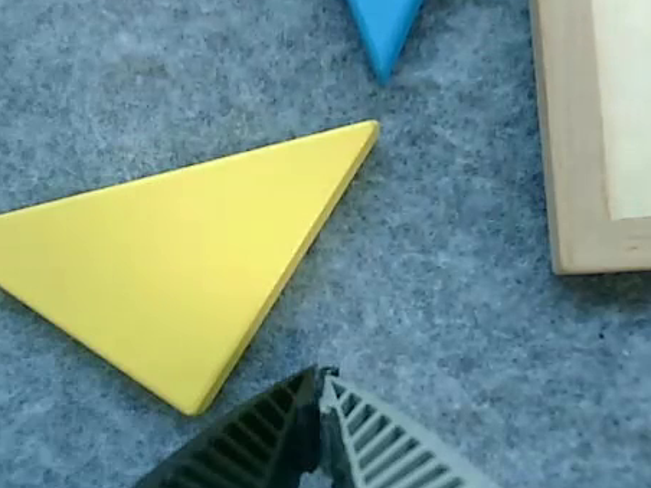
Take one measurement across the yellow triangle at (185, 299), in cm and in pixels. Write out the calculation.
Physical size: about 4.4 cm
Opposite edges: (154, 176), (211, 399)
Size in the image = sqrt((211 - 154)^2 + (399 - 176)^2) = 230 px
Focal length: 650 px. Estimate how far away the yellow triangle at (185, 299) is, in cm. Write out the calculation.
Distance = focal length * physical size / size in the image = 650 * 4.4 / 230 = 12.4 cm
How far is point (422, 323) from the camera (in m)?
0.127
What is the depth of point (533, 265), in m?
0.126
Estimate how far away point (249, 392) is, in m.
0.130
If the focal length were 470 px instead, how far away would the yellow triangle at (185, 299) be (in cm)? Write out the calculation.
Distance = focal length * physical size / size in the image = 470 * 4.4 / 230 = 9.0 cm
